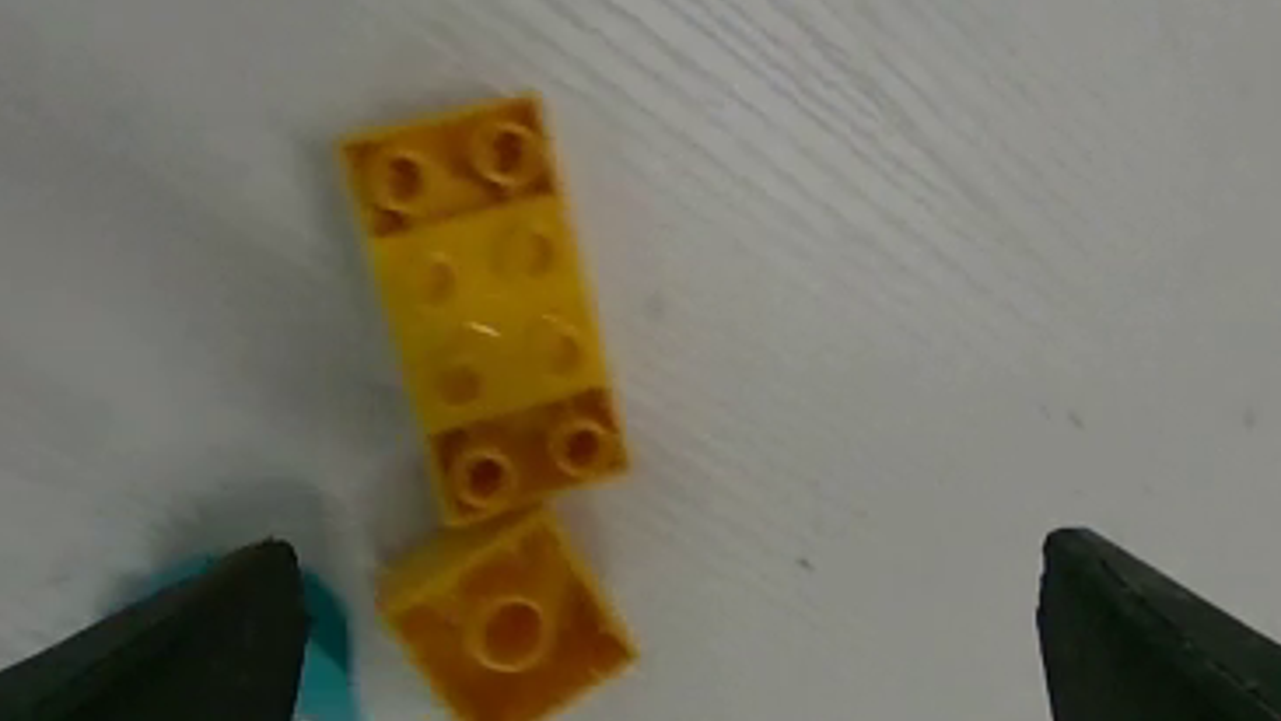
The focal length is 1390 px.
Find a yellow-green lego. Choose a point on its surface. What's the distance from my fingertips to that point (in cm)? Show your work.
Where the fingertips would meet: at (668, 567), depth ~ 14.9 cm
Yellow-green lego: at (456, 194), depth ~ 20.9 cm
Ahead = object depth - fingertip depth = 20.9 - 14.9 = 6.0 cm
Right of the fingertips ~ -3.4 cm
Down from the fingertips ~ -4.8 cm
Straight-line distance = sqrt(ahead**2 + right**2 + down**2) = sqrt(6.0**2 + (-3.4)**2 + (-4.8)**2) = 8.4 cm
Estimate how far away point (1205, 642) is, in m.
0.108
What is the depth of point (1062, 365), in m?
0.264
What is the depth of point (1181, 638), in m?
0.109
